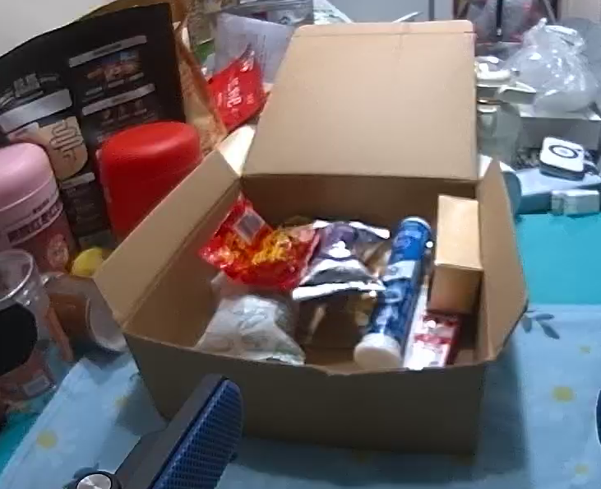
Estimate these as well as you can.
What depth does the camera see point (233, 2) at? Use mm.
About 887 millimetres from the camera.
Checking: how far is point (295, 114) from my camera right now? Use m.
0.532 metres from the camera.
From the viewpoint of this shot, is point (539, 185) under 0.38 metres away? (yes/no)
No
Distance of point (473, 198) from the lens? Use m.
I'd estimate 0.449 metres.
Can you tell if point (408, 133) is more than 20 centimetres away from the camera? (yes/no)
Yes
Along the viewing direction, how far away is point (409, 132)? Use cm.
Looks like 48.6 centimetres.
